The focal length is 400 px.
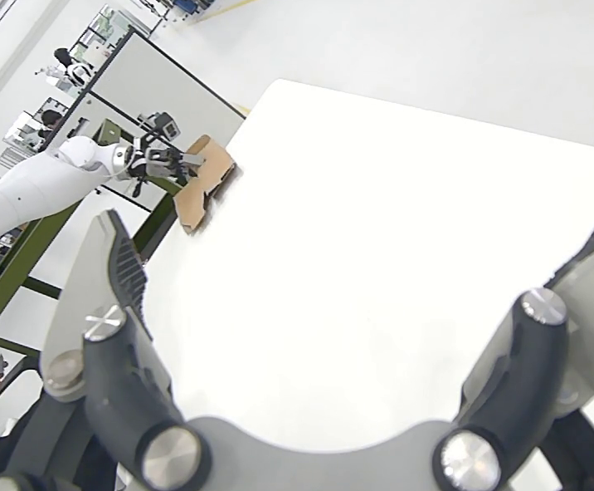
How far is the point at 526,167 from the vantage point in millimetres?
299

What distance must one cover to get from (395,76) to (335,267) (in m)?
1.402

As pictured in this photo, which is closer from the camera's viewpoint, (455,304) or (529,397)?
(529,397)

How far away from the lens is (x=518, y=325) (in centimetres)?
7.3

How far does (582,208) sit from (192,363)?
496 millimetres

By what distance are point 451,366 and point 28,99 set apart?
19.831ft

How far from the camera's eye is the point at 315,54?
7.161ft

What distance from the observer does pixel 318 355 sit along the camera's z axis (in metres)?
0.402

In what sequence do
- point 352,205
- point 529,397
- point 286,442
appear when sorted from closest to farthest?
1. point 529,397
2. point 286,442
3. point 352,205

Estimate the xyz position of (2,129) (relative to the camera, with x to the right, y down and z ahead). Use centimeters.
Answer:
(-356.2, -139.8, 493.8)

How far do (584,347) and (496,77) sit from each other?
136.5cm

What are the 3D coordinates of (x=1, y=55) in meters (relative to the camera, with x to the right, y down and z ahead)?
(-3.665, -2.315, 4.857)

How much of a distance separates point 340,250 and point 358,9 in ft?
6.996

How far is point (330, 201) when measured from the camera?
48.9 cm

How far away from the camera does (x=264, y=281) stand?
1.727ft

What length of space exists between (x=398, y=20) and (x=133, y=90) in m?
1.239

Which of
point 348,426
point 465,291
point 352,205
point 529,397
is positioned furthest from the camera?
point 352,205

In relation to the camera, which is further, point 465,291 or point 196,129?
point 196,129

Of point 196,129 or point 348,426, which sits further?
point 196,129

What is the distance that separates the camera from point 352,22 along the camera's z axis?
6.691 feet

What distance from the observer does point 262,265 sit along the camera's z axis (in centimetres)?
54.4

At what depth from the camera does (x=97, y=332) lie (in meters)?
0.084

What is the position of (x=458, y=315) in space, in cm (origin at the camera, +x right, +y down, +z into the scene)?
(12.4, 5.3, 30.2)
